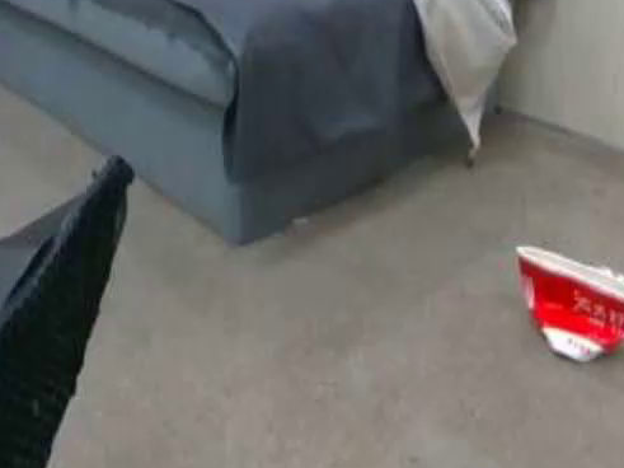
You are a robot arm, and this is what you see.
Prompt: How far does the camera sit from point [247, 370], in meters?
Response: About 0.72 m.

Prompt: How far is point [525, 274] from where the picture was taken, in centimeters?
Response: Approximately 77 cm.

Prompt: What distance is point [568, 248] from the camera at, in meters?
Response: Depth: 0.93 m.

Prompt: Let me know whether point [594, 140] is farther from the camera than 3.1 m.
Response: no

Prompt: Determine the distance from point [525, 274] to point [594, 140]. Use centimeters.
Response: My estimate is 58 cm.

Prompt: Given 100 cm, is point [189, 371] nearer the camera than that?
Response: yes

